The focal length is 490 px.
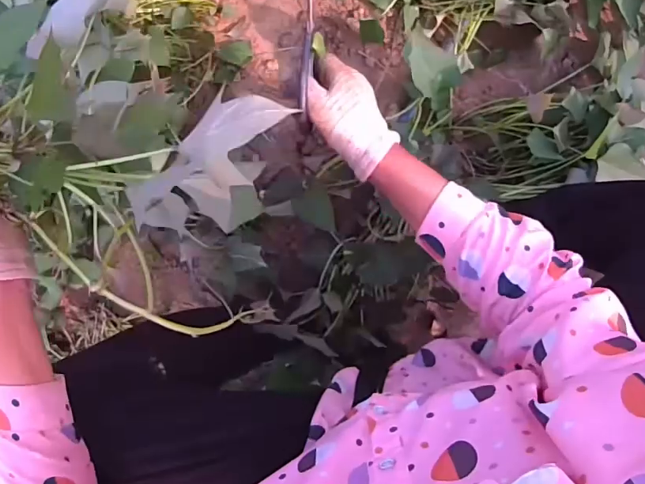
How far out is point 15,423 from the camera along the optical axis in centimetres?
28.3

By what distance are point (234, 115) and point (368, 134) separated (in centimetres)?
15.2

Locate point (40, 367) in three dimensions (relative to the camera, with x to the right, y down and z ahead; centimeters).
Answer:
(-20.8, 9.6, 30.9)

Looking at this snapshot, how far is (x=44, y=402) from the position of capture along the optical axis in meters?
0.307

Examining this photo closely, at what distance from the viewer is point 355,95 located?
1.452 ft

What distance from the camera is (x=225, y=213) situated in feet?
1.203

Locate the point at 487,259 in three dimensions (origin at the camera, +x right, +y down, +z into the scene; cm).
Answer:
(14.4, 1.6, 40.9)

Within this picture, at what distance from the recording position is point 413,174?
430mm

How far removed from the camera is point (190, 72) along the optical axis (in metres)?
0.730

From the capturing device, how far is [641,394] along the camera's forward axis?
0.204m

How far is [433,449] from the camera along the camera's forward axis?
0.287 m

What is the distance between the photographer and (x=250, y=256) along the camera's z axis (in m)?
0.584

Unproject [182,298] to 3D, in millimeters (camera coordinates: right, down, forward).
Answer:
(-241, 100, 819)

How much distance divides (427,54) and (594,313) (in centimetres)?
33.0
